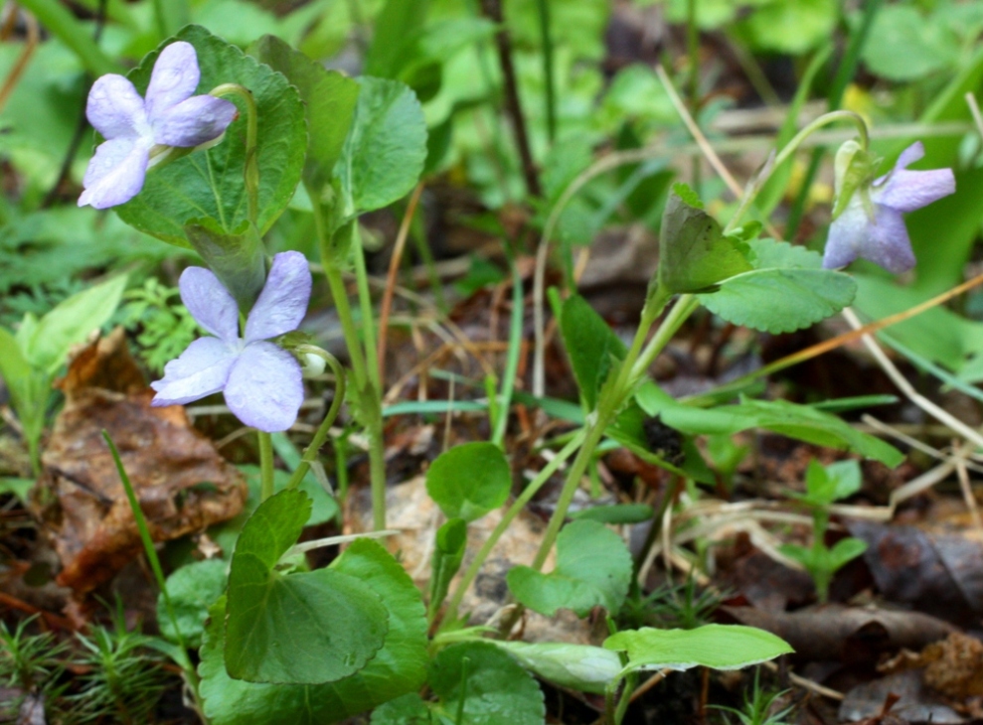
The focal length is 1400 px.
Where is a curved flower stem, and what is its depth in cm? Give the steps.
Location: (507, 521)
Endpoints: (443, 619), (578, 432)
Span in the image = √((578 - 443)² + (619 - 432)²) = 231 px
Physical span ≈ 3.2 cm
Depth = focal length · physical span / span in the image = 1400 · 3.2 / 231 = 19.4 cm
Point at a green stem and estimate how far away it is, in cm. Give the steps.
Location: (154, 564)
Endpoints: (106, 431), (202, 711)
Span in the image = √((202 - 106)² + (711 - 431)²) = 296 px
Physical span ≈ 3.9 cm
Depth = focal length · physical span / span in the image = 1400 · 3.9 / 296 = 18.4 cm
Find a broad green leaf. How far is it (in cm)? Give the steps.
Location: (338, 694)
Endpoints: (209, 720), (421, 611)
Span in the image = √((421 - 209)² + (720 - 611)²) = 238 px
Physical span ≈ 2.9 cm
Depth = focal length · physical span / span in the image = 1400 · 2.9 / 238 = 17.1 cm
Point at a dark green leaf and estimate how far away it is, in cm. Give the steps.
Location: (295, 607)
Endpoints: (251, 517), (331, 680)
Span in the image = √((331 - 251)² + (680 - 517)²) = 182 px
Physical span ≈ 2.1 cm
Depth = focal length · physical span / span in the image = 1400 · 2.1 / 182 = 16.2 cm
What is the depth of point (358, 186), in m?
0.199
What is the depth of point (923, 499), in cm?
26.9
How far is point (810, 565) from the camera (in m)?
0.227
